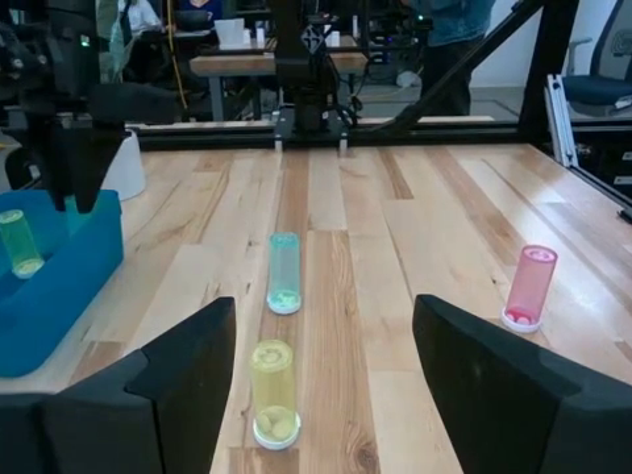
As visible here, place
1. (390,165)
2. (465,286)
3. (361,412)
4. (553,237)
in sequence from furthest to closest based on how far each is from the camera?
(390,165)
(553,237)
(465,286)
(361,412)

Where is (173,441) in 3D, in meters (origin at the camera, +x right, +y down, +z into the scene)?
(-0.023, 0.032, 0.066)

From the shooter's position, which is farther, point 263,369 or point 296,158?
point 296,158

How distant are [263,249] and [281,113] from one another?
41.9 centimetres

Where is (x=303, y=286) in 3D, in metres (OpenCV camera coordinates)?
(-0.012, 0.044, 0.383)

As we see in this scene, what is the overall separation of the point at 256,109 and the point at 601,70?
9.451 feet

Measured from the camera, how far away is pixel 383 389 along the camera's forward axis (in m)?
0.281

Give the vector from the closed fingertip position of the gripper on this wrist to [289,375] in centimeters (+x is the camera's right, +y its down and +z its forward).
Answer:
(-1.8, 5.3, 11.4)

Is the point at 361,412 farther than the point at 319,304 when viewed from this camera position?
No

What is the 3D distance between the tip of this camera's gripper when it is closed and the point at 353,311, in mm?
247

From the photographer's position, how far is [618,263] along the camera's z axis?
1.368ft

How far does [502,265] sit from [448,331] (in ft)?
1.179

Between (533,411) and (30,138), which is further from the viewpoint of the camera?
(30,138)

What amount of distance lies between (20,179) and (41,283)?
18.12 inches

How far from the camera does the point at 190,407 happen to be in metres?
0.072

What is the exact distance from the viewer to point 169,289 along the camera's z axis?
0.377 m

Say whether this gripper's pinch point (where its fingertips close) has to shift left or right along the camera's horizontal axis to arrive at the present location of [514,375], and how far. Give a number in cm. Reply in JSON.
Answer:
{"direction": "right", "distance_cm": 2.7}

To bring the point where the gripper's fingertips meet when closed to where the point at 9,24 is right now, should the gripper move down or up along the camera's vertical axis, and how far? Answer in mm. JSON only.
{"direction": "up", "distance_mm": 174}

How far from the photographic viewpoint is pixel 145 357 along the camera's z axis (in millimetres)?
71

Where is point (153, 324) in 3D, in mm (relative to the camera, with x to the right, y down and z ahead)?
(-131, 70, 335)

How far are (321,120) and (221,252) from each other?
368 millimetres

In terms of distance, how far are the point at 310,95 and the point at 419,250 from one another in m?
0.369

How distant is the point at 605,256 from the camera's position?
0.429 metres

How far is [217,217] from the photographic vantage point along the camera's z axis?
19.78 inches

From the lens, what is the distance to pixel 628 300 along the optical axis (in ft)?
1.206

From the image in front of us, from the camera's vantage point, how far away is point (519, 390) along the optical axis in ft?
0.215

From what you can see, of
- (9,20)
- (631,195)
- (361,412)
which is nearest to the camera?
(361,412)
